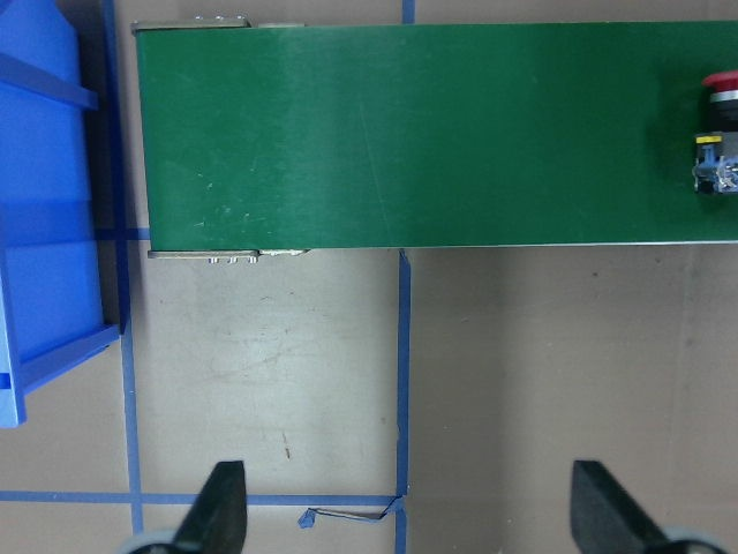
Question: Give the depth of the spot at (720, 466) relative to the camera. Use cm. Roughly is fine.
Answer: It's roughly 48 cm from the lens.

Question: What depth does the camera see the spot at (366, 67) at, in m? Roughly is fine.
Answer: 0.37 m from the camera.

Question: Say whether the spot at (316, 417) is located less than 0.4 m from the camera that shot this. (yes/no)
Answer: No.

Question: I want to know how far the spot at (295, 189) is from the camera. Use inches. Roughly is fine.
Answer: The spot at (295, 189) sits about 15 in away.

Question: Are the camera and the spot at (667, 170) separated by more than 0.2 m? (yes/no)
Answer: Yes.

